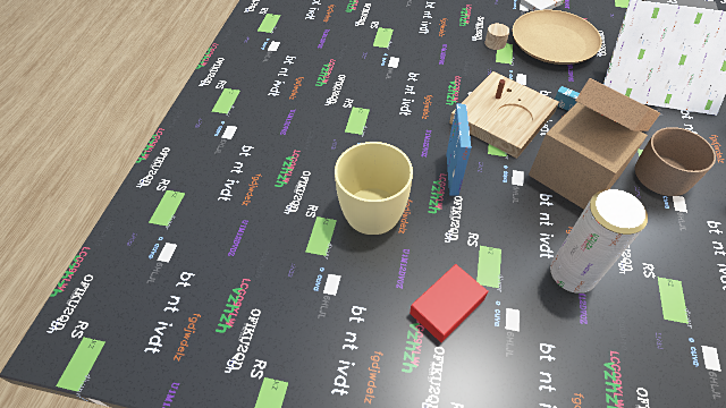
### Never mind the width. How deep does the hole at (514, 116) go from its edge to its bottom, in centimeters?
0.4

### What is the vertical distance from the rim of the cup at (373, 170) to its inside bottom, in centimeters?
7.7

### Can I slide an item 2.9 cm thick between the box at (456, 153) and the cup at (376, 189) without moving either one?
Yep

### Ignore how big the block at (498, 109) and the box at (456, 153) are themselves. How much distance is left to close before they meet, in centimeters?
4.7

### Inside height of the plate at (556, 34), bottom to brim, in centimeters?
1.6

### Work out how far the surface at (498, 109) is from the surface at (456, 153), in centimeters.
16.3

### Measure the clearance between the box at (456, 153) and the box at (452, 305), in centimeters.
11.4

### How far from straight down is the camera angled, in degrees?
36

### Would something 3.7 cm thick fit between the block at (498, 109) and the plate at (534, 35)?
Yep

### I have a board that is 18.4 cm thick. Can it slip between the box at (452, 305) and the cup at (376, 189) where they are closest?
Nope

